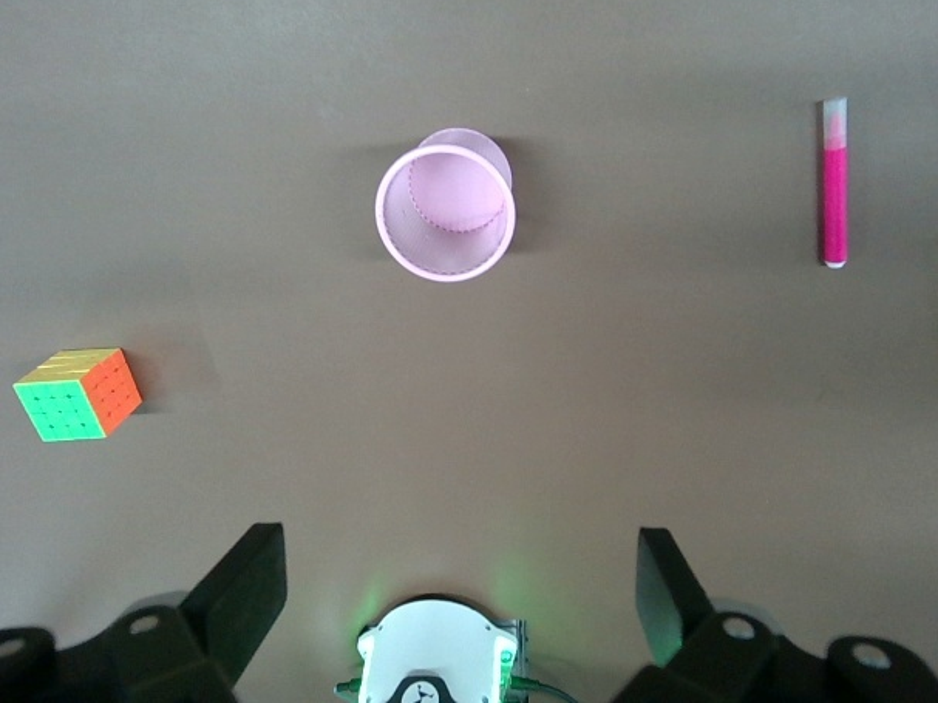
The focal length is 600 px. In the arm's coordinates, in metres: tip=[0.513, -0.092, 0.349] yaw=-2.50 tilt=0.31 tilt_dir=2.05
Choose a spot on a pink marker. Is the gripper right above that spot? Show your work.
Pink marker: at (836, 108)
Where the gripper would land: (506, 246)
Offset right in the image ≈ 0.244 m
Offset up in the image ≈ 0.104 m
Image right, in the arm's axes = (cos(yaw), sin(yaw)) = (cos(-2.50), sin(-2.50)) = (-0.801, -0.598)
Image up, in the arm's axes = (-sin(yaw), cos(yaw)) = (0.598, -0.801)
Move = offset right × image right + offset up × image up = 0.244 × (-0.801, -0.598) + 0.104 × (0.598, -0.801) = (-0.133, -0.229) m
New position = tip + move = (0.513, -0.092) + (-0.133, -0.229) = (0.380, -0.321) m
Length of the move = √((-0.133)² + (-0.229)²) = 0.265 m
Lined up (within 0.02 m)? 0.265 ≥ 0.02, so no
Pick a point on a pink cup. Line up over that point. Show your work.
Pink cup: at (444, 207)
Where the gripper would land: (506, 246)
Offset right in the image ≈ -0.049 m
Offset up in the image ≈ 0.034 m
Image right, in the arm's axes = (cos(yaw), sin(yaw)) = (cos(-2.50), sin(-2.50)) = (-0.801, -0.598)
Image up, in the arm's axes = (-sin(yaw), cos(yaw)) = (0.598, -0.801)
Move = offset right × image right + offset up × image up = -0.049 × (-0.801, -0.598) + 0.034 × (0.598, -0.801) = (0.060, 0.002) m
New position = tip + move = (0.513, -0.092) + (0.060, 0.002) = (0.573, -0.090) m
Length of the move = √(0.060² + 0.002²) = 0.060 m
Lined up before the move (within 0.02 m)? 0.060 ≥ 0.02, so no
